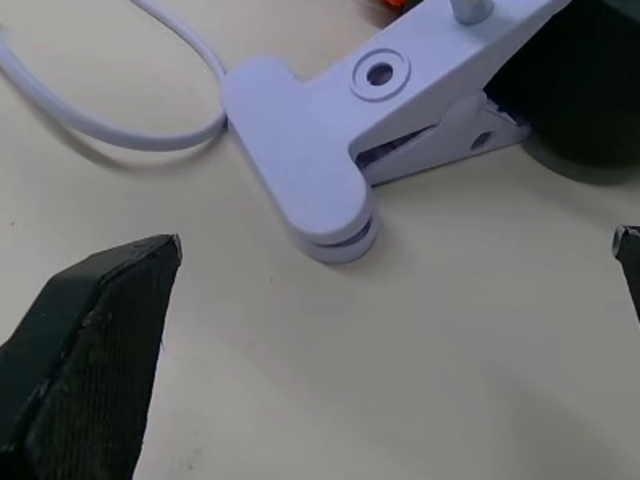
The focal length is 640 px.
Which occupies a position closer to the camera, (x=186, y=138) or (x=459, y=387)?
(x=459, y=387)

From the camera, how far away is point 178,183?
0.642ft

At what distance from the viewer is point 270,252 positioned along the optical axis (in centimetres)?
18.4

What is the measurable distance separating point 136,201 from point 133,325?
113 millimetres

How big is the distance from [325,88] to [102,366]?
0.448 feet

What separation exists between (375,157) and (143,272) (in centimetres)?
11.7

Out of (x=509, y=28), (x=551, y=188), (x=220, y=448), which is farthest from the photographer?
(x=551, y=188)

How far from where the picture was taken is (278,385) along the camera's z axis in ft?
0.512

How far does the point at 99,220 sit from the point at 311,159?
0.205 ft

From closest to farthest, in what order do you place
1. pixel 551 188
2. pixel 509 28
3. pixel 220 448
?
1. pixel 220 448
2. pixel 509 28
3. pixel 551 188

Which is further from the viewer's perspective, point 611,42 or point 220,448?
point 611,42

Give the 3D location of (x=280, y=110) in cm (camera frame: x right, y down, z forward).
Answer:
(-1.2, -4.0, 19.5)

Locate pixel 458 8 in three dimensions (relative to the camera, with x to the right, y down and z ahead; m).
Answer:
(0.039, -0.065, 0.174)

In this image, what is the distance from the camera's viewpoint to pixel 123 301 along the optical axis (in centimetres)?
7.9

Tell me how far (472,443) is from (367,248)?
0.202 ft

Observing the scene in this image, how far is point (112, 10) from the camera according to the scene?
9.69 inches

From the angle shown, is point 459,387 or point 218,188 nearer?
point 459,387

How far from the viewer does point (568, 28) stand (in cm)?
18.9

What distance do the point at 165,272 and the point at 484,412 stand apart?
0.298 feet

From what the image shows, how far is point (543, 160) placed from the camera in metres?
0.223

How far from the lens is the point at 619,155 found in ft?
0.683

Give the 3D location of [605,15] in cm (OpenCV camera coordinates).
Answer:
(8.3, -6.6, 17.9)

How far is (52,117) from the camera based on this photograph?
20.5 centimetres
